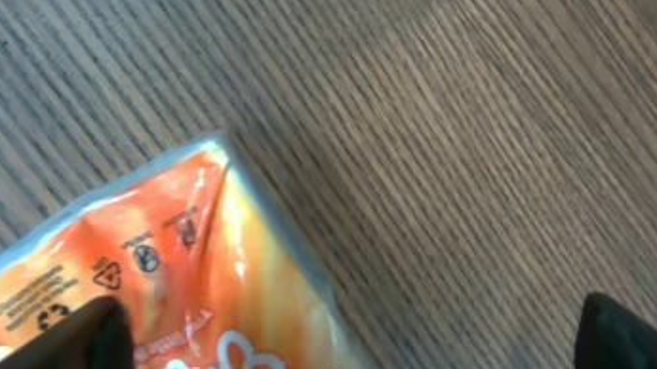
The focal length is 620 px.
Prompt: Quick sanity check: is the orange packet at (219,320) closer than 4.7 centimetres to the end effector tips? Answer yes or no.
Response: Yes

